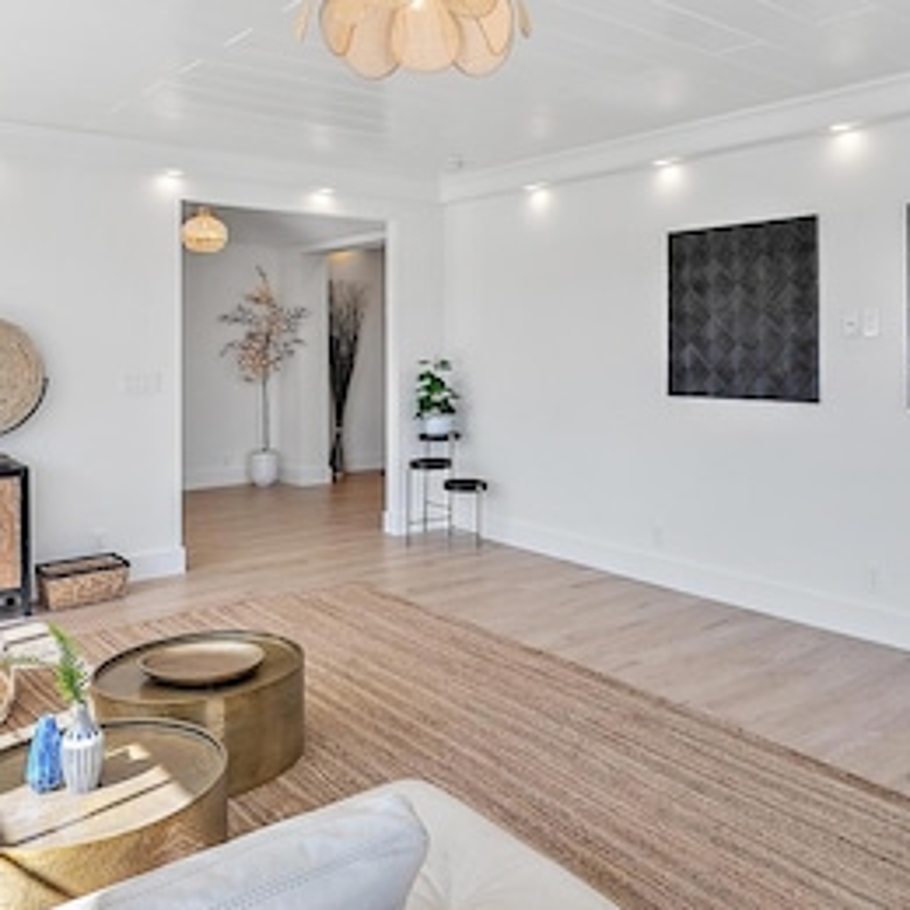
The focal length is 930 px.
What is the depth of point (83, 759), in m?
2.266
